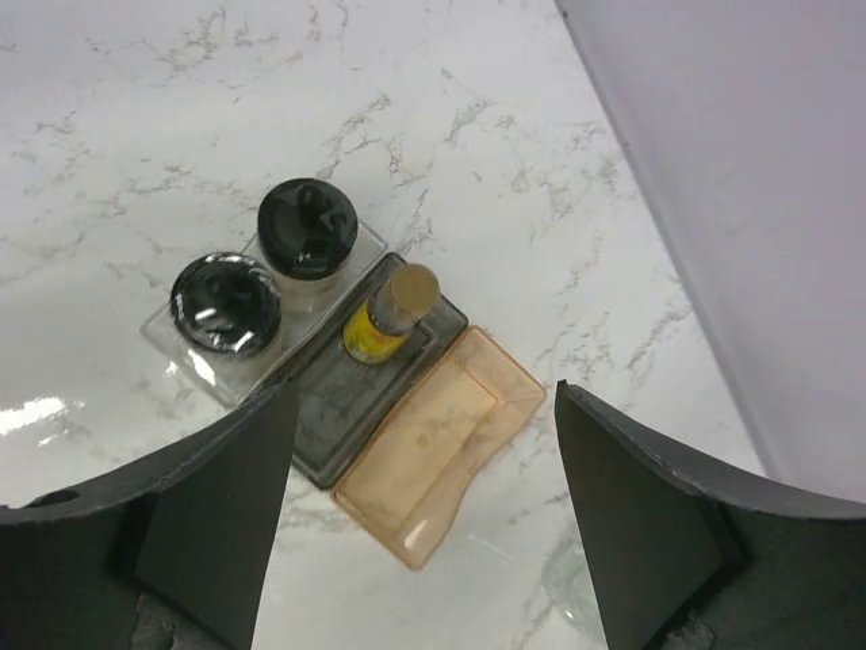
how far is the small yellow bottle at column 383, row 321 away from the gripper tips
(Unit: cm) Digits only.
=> 17.5
